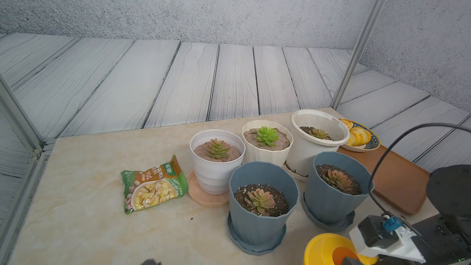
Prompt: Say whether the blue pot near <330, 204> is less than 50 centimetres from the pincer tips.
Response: yes

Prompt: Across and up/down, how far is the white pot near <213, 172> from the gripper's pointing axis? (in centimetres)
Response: Go 7.0 centimetres left and 13.6 centimetres down.

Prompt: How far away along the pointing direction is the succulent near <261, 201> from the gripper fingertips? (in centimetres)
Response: 24.4 centimetres more.

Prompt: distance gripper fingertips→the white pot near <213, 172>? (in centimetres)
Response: Looks like 33.6 centimetres.

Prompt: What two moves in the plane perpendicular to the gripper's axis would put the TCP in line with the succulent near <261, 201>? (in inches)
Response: It's 1.2 inches right and 6.5 inches down.

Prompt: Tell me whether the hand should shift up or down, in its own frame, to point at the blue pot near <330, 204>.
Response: Shift down.

